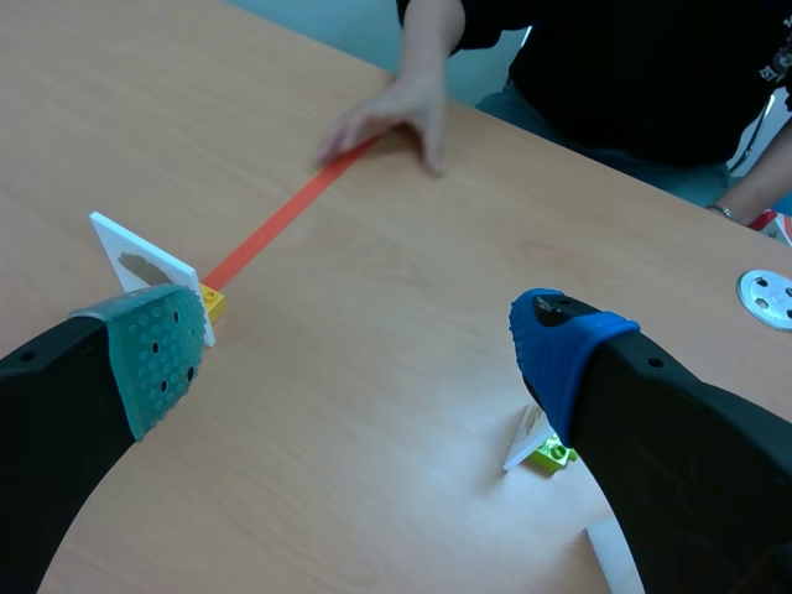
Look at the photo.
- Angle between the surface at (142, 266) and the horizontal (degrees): 88
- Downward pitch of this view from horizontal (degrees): 55
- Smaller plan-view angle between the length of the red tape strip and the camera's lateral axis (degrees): 56
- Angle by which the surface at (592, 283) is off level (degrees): 0
